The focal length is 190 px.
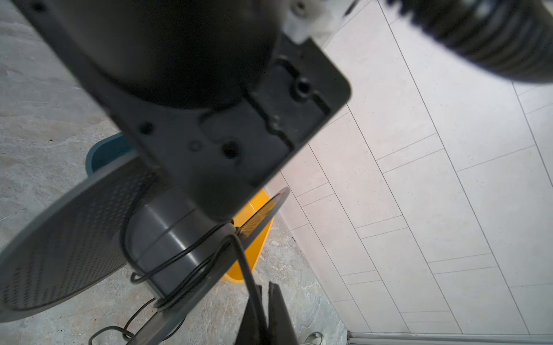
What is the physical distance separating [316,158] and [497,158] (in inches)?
14.82

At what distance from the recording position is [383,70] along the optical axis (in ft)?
1.429

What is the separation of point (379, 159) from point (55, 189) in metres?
0.636

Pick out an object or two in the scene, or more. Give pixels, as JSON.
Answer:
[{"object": "thin black cable", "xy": [243, 262]}]

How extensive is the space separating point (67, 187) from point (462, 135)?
0.734 m

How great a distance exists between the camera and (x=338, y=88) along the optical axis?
69mm

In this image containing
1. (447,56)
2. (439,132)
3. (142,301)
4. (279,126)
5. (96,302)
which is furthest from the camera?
(439,132)

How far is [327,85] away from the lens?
6.7cm

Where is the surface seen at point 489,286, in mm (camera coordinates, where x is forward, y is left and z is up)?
(499, -575, -240)

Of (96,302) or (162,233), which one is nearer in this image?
(162,233)

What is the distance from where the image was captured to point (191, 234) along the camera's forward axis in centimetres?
14.0

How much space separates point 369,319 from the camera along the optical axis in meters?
0.693

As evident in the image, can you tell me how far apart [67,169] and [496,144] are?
0.785m

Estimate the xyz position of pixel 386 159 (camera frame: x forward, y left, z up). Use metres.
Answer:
(0.497, -0.307, 0.061)

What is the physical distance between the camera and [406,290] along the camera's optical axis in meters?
0.598

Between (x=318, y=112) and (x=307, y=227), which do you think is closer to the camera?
(x=318, y=112)

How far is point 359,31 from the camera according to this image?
430 millimetres

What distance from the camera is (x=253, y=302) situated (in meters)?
0.079
